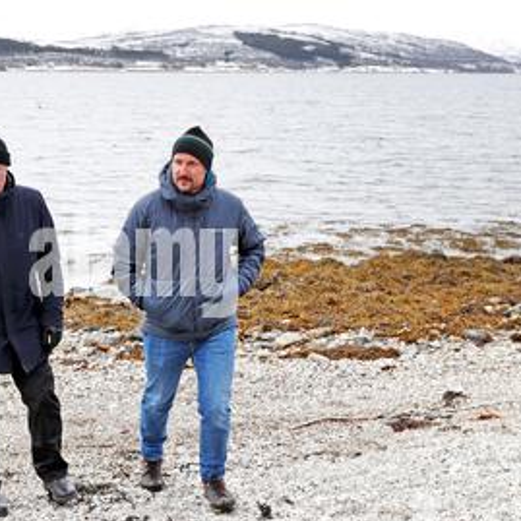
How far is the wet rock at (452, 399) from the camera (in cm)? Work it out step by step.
Edges: (441, 397), (467, 397)
Physical span: about 24.9 cm
Span in pixels = 467 - 441 = 26 px
Focal length: about 1020 px
Depth = focal length * physical span / span in pixels = 1020 * 24.9 / 26 = 976.8 cm
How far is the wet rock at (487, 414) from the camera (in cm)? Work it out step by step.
Edges: (473, 417), (501, 414)
Physical span: about 24.2 cm
Span in pixels = sqrt((501 - 473)^2 + (417 - 414)^2) = 28 px
Depth = focal length * physical span / span in pixels = 1020 * 24.2 / 28 = 881.6 cm
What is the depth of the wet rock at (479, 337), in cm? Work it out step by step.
Edges: (463, 337), (493, 337)
Physical span: about 38.2 cm
Span in pixels = 493 - 463 = 30 px
Depth = focal length * physical span / span in pixels = 1020 * 38.2 / 30 = 1298.8 cm
